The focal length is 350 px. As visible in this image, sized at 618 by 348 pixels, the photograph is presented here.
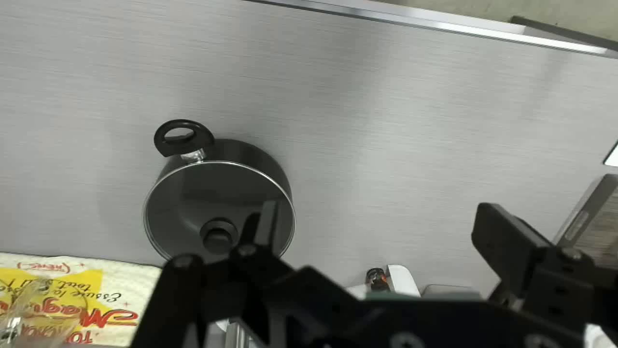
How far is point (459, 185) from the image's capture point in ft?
2.348

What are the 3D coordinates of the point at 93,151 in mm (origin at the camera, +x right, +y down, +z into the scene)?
(-378, -41, 621)

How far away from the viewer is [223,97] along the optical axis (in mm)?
585

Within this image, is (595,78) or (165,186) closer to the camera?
(165,186)

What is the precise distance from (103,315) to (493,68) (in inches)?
38.88

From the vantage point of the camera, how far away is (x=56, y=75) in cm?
54.9

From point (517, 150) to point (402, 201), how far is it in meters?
0.236

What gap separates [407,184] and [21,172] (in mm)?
715

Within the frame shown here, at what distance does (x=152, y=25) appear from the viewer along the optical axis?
0.521m

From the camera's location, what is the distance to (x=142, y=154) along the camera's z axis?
631 millimetres

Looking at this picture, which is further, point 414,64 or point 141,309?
point 141,309

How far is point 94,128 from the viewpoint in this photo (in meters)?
0.598

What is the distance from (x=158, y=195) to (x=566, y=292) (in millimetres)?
569

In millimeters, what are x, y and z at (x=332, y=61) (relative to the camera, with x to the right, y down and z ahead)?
(36, -182, 567)

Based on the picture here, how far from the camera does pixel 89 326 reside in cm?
86.7

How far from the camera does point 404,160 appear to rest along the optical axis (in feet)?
2.213

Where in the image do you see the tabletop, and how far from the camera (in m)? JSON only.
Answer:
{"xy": [386, 120], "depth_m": 0.628}

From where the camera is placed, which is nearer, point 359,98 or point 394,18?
point 394,18
